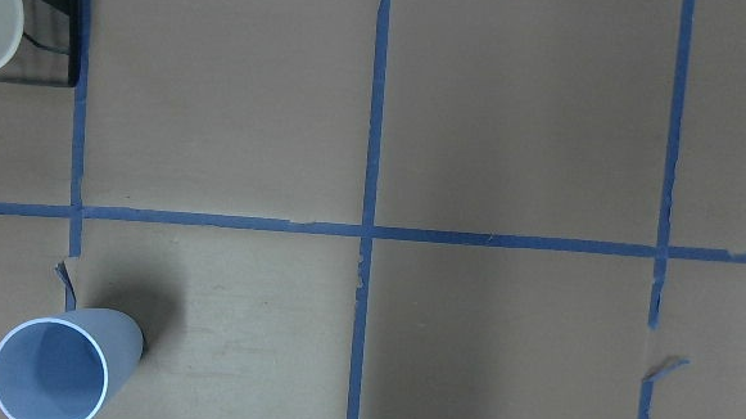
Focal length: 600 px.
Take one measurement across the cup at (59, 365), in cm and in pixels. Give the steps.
Physical span ≈ 10.2 cm
Edge pixels: (8, 417), (114, 311)
Span in the image = sqrt((114 - 8)^2 + (417 - 311)^2) = 150 px
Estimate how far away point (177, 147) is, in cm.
48.6
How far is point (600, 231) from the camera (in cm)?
48.3
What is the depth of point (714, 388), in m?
0.49
